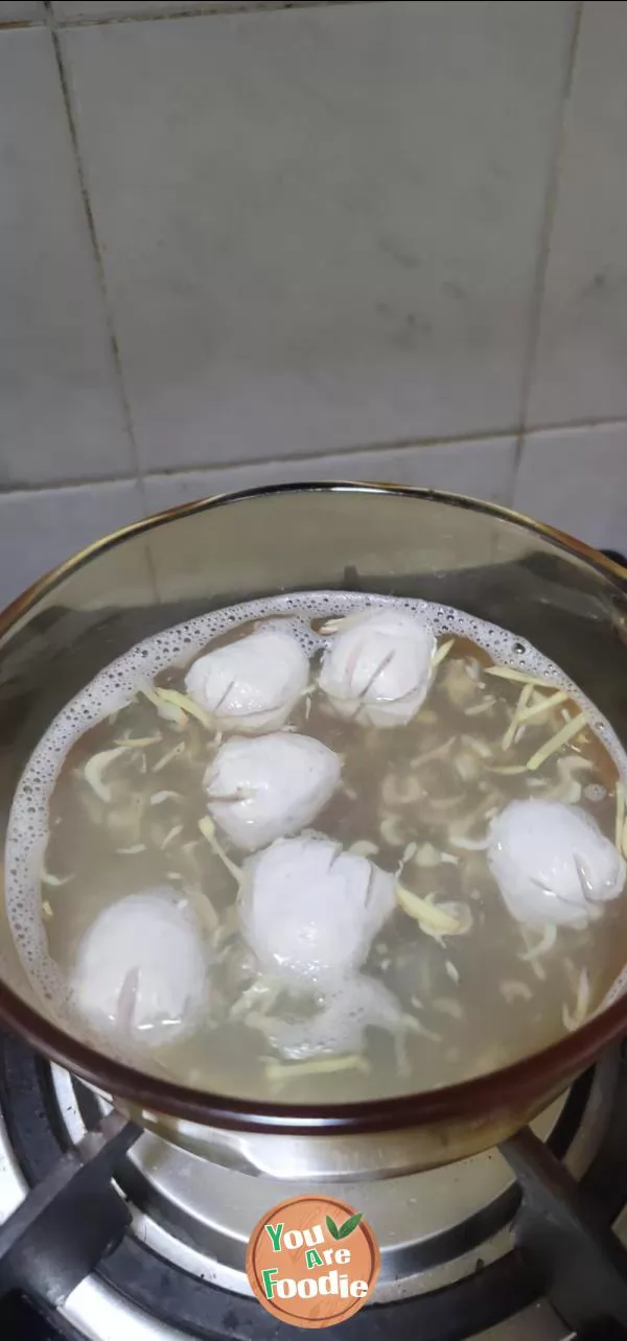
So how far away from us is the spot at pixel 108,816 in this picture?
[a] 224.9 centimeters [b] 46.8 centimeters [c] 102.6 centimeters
b
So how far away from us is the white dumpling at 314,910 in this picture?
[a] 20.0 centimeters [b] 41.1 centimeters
b
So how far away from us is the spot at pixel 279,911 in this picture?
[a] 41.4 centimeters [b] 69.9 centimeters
a
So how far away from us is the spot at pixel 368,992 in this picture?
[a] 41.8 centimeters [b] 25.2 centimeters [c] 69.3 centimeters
a
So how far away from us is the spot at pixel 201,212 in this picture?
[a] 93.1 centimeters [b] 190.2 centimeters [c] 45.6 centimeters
c
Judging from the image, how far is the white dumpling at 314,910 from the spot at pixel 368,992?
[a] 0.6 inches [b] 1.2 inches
b
